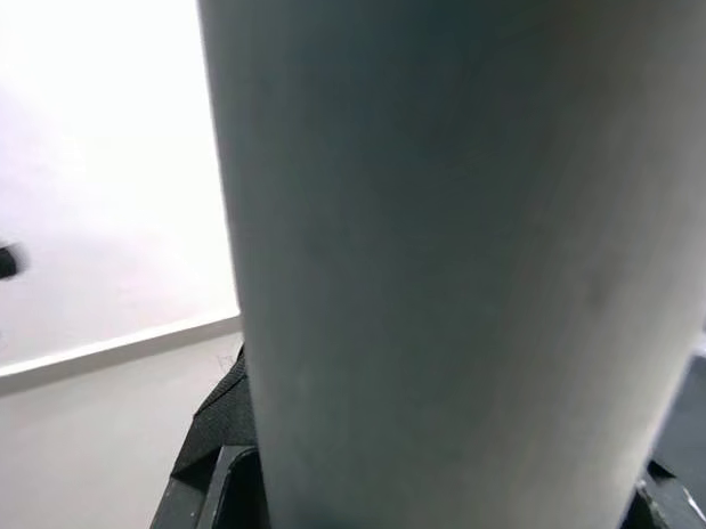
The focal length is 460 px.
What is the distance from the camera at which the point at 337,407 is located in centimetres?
5.3

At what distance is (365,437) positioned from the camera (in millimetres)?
54

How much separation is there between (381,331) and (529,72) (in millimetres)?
26

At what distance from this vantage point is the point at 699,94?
1.44 inches

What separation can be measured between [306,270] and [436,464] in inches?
1.12

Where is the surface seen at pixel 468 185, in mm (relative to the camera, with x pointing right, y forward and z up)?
(10, 39, 7)

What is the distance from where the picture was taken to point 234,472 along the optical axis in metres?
0.064

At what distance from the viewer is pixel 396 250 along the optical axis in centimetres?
4.2

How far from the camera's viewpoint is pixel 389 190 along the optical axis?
0.040 meters

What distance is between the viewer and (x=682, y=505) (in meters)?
0.063

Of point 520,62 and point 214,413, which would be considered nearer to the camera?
point 520,62

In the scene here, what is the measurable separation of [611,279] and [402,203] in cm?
2.1

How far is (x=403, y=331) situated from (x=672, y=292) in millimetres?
27

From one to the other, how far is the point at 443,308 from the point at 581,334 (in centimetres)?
1.4

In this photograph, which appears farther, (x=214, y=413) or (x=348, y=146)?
(x=214, y=413)

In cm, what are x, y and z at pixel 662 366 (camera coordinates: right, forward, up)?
(3.5, 5.1, -1.1)

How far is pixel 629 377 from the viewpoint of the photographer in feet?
0.165

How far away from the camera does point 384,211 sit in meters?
0.041

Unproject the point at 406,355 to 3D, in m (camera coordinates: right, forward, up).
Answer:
(0.005, 0.047, -0.009)

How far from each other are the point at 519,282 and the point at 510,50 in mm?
20
